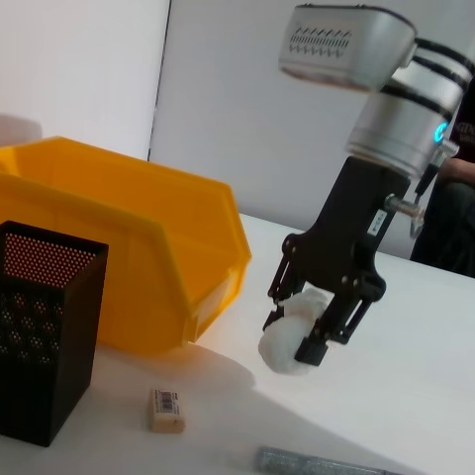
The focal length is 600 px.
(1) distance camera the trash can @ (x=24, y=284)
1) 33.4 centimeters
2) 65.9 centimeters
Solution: 1
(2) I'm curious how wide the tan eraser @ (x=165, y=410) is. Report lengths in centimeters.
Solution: 2.2 centimeters
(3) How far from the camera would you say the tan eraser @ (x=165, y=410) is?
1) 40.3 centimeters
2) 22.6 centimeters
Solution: 1
